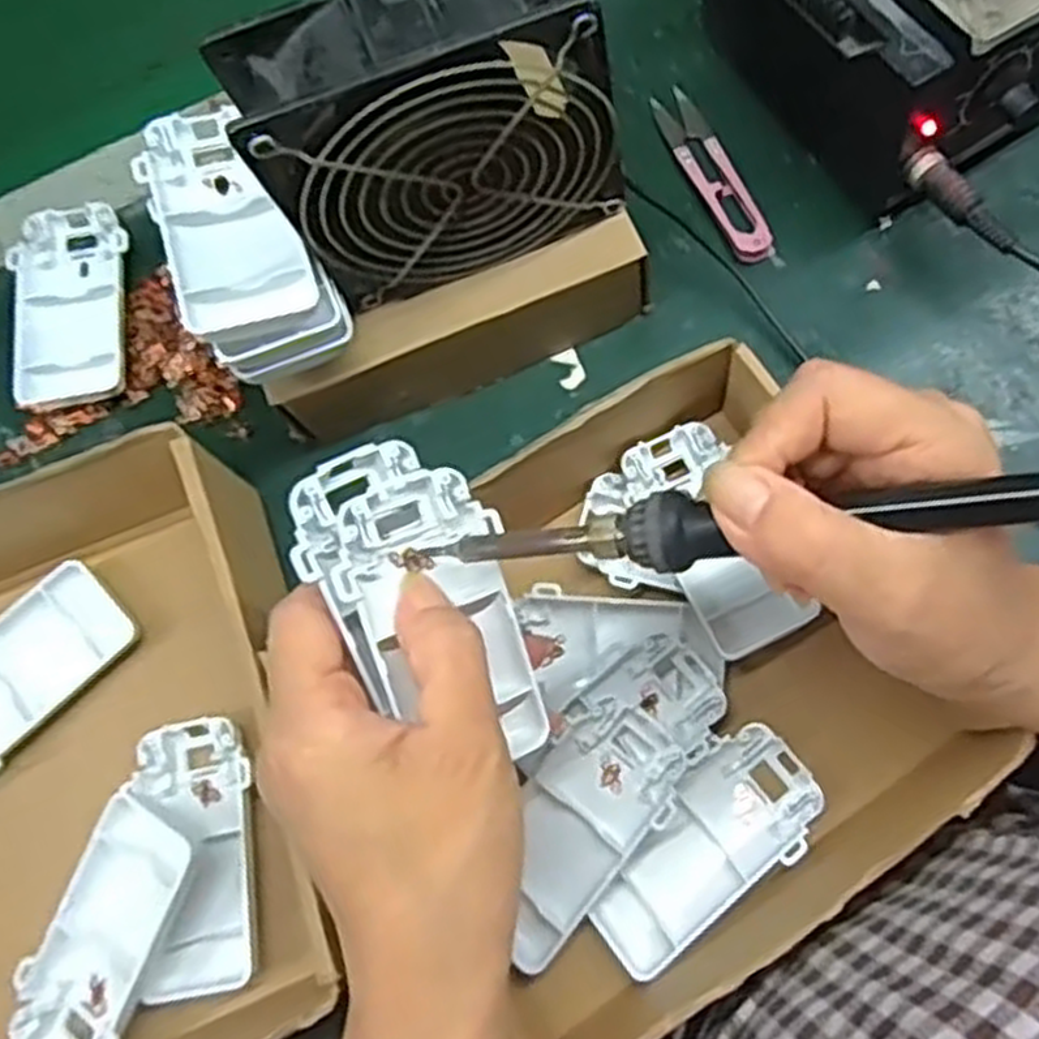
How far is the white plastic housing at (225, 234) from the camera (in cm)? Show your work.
Edge pixels: (190, 109), (264, 322)
Actual size ≈ 8.3 cm
Apparent size = √((264 − 190)² + (322 − 109)²) = 225 px
Focal length ≈ 980 px
Distance = focal length × actual size ÷ apparent size = 980 × 8.3 ÷ 225 = 36.2 cm
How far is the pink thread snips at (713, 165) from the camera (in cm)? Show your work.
Edge pixels: (671, 93), (774, 260)
Actual size ≈ 9.5 cm
Apparent size = √((774 − 671)² + (260 − 93)²) = 196 px
Distance = focal length × actual size ÷ apparent size = 980 × 9.5 ÷ 196 = 47.5 cm
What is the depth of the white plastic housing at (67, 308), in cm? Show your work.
Edge pixels: (65, 209), (75, 406)
Actual size ≈ 8.9 cm
Apparent size = √((75 − 65)² + (406 − 209)²) = 197 px
Distance = focal length × actual size ÷ apparent size = 980 × 8.9 ÷ 197 = 44.3 cm
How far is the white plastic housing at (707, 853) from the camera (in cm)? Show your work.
Edge pixels: (597, 931), (803, 763)
Actual size ≈ 10.1 cm
Apparent size = √((803 − 597)² + (931 − 763)²) = 266 px
Distance = focal length × actual size ÷ apparent size = 980 × 10.1 ÷ 266 = 37.2 cm
